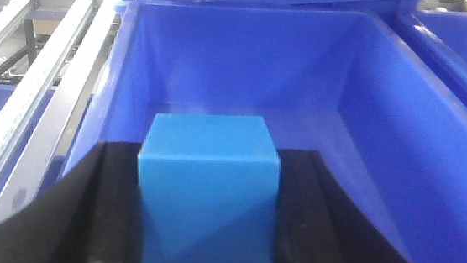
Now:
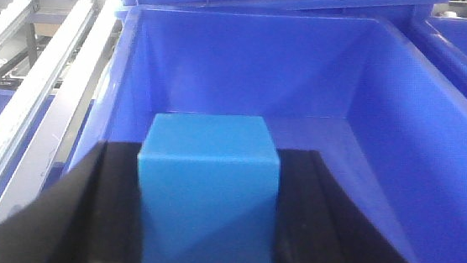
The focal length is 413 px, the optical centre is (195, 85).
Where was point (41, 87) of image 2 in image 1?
[42, 82]
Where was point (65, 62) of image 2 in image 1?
[64, 59]
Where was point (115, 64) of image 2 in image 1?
[114, 57]
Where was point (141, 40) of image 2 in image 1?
[139, 34]
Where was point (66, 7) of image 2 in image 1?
[66, 3]
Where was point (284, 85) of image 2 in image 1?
[277, 77]
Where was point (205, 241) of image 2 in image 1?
moved
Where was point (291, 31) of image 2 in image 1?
[283, 25]
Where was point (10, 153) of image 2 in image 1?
[13, 143]
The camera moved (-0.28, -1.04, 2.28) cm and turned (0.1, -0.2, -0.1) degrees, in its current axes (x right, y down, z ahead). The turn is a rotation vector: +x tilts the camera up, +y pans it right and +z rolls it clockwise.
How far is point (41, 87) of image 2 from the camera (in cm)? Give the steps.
Match in image 1: (42, 82)
Lens distortion: small
Without the rotation = (42, 82) rotated by (-0.1, 0.2, 0.1) degrees = (44, 82)
Parallax in y = 82 - 87 = -5 px, too small to triangulate
Depth by eye: about 72.2 cm
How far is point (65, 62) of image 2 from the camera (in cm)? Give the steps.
Match in image 1: (64, 59)
Lens distortion: small
Without the rotation = (64, 59) rotated by (-0.1, 0.2, 0.1) degrees = (66, 60)
Parallax in y = 60 - 62 = -2 px, too small to triangulate
Depth by eye: about 82.5 cm
